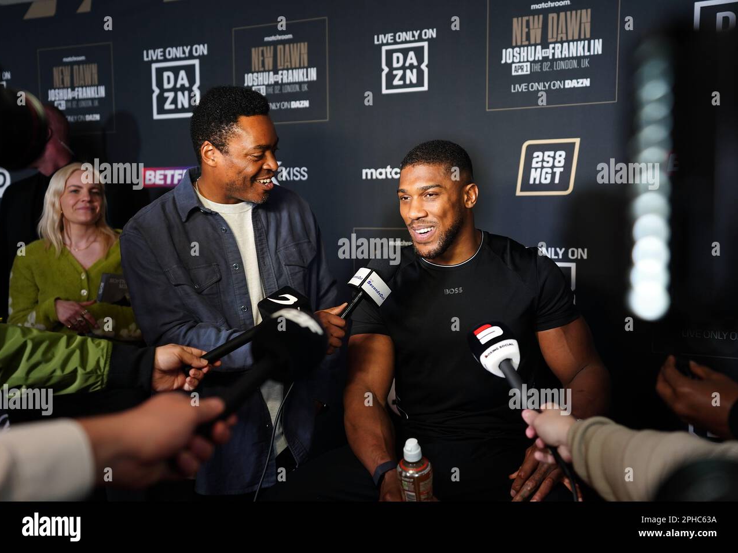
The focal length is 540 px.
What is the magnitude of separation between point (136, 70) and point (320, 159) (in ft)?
3.21

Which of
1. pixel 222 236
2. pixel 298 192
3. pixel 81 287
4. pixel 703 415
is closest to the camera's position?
pixel 703 415

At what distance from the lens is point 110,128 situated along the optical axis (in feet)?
8.30

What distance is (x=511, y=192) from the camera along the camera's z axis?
204 centimetres

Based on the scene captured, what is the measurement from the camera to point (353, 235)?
7.36 ft

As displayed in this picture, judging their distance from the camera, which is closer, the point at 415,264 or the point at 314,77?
the point at 415,264

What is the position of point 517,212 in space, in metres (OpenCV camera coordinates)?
(0.56, -0.24, 2.05)

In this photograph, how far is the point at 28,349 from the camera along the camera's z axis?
1178 millimetres

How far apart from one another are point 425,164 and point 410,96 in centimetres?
67

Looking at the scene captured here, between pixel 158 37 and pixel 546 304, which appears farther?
pixel 158 37

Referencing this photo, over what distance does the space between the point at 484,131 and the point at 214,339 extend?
128 centimetres

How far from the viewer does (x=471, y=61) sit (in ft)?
6.64

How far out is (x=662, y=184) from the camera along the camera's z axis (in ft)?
6.09

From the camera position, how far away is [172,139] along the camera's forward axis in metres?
2.46

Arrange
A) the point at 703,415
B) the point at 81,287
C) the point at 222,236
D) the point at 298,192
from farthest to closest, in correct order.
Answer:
the point at 298,192 → the point at 81,287 → the point at 222,236 → the point at 703,415

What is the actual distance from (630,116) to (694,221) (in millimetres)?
419

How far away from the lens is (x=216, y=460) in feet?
4.90

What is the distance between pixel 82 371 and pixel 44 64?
6.79 feet

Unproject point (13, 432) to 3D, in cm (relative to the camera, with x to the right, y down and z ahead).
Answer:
(-43, 19, 65)

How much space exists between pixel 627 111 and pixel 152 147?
1.98m

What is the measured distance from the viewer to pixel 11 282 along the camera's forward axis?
78.1 inches

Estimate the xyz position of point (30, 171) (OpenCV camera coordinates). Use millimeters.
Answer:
(-1663, -517, 2678)

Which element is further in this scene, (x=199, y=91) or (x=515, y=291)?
(x=199, y=91)
